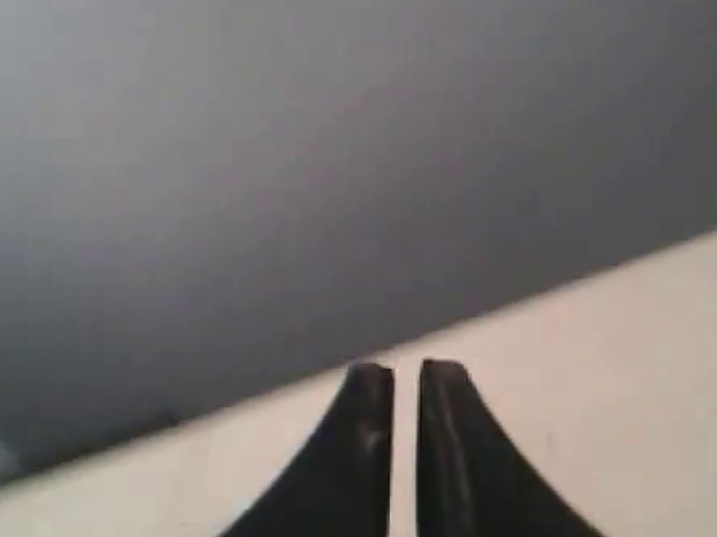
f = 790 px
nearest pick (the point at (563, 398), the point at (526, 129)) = point at (563, 398)
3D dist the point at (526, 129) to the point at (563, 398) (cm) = 29.2
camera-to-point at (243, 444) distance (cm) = 75.8
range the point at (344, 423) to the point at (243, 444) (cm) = 68.5
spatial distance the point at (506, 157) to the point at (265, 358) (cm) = 37.0
